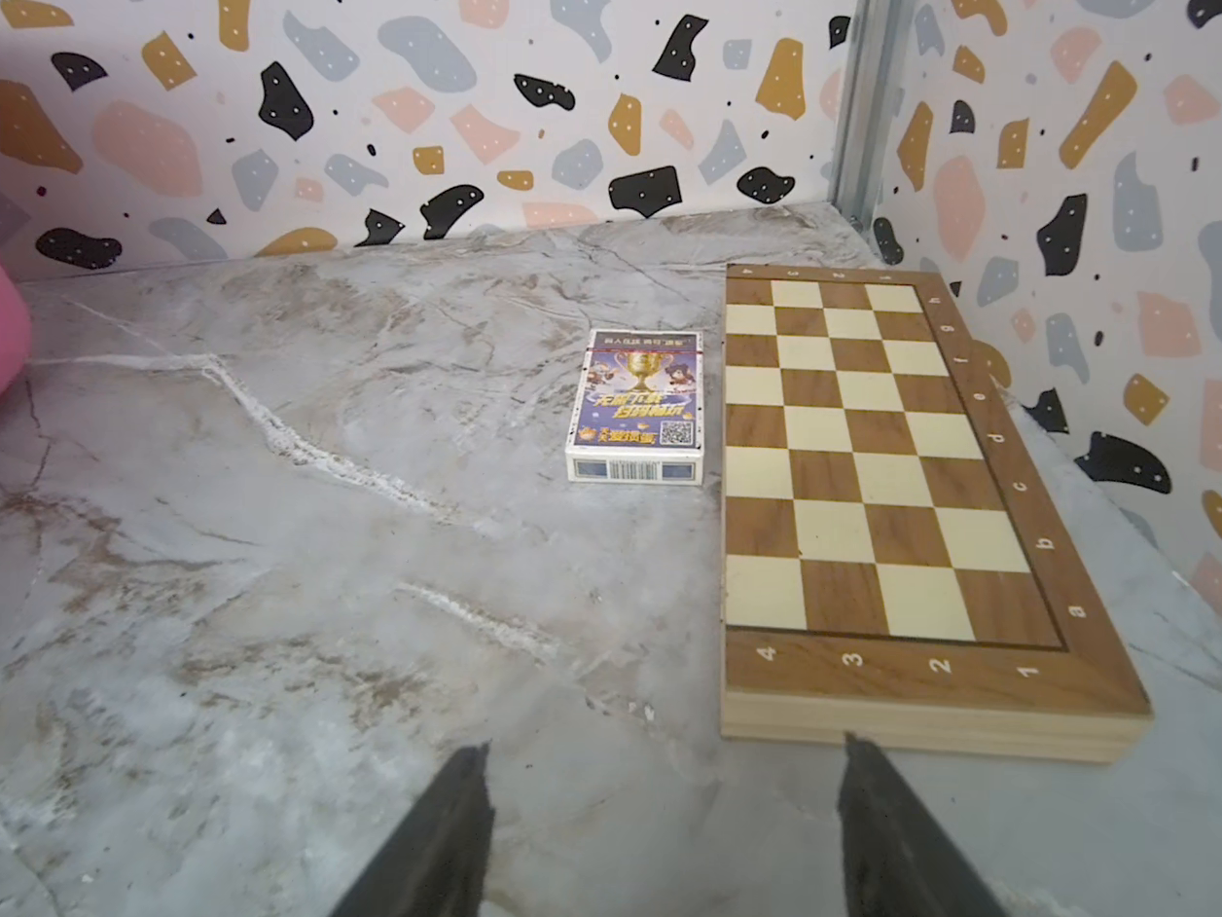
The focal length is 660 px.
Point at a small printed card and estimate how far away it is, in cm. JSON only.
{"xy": [635, 430], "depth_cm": 28.4}
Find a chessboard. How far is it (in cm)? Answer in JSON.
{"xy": [915, 613], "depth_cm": 20.3}
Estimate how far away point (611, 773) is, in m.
0.198
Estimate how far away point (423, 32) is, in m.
0.426
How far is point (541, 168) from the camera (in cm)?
48.7
